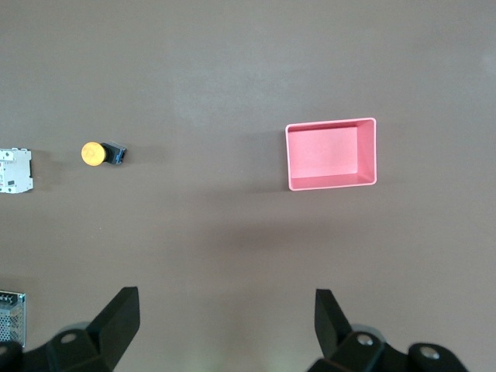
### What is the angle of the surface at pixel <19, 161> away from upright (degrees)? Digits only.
3

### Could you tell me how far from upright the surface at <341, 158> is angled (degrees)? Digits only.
89

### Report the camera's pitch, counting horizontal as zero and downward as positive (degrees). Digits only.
80

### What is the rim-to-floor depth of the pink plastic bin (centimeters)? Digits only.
6.5

